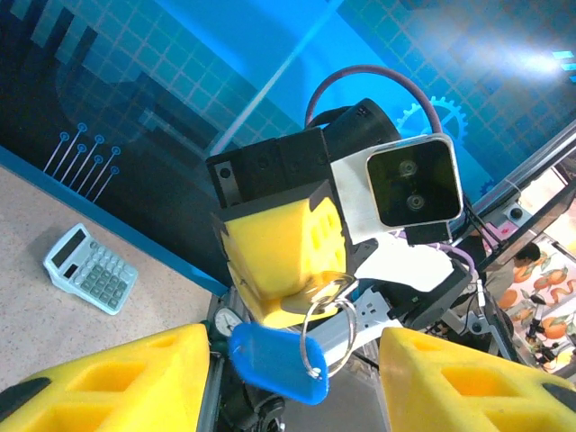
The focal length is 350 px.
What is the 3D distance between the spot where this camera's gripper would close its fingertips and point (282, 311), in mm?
26

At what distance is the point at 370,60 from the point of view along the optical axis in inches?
25.07

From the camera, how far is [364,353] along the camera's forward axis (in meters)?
1.08

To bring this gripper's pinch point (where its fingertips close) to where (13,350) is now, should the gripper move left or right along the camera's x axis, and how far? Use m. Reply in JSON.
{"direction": "left", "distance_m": 0.355}

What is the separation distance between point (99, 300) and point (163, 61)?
42.7 cm

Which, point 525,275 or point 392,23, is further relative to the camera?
point 525,275

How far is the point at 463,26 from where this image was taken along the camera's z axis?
0.61m

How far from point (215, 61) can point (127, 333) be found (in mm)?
495

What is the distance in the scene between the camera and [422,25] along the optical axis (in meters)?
0.61

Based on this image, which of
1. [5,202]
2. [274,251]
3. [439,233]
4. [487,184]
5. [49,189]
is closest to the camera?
[274,251]

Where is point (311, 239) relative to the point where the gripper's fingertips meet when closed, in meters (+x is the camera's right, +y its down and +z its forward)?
(0.008, -0.025, 0.040)

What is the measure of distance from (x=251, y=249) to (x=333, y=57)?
594mm

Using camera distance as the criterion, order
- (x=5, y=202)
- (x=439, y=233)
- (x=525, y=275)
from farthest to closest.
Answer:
(x=525, y=275)
(x=5, y=202)
(x=439, y=233)

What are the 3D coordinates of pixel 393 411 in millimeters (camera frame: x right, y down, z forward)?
(25, 47, 83)

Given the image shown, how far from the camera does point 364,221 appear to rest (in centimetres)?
20.0

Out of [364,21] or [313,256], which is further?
[364,21]

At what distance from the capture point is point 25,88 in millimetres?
642

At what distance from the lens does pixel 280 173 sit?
18.7cm

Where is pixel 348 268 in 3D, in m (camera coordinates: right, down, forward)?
(0.031, 0.027, 0.178)

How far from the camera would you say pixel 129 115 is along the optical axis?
26.39 inches

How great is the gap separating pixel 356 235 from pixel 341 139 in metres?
0.08

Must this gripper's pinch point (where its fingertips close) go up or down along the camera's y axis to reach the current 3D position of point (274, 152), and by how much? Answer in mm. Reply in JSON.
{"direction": "up", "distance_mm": 67}

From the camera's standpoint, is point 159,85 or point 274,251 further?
point 159,85

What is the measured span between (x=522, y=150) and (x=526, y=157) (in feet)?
0.07

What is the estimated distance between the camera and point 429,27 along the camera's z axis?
0.61 metres

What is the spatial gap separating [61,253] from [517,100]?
2.851ft

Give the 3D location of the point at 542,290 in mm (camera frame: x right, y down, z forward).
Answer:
(2618, 770, 3567)
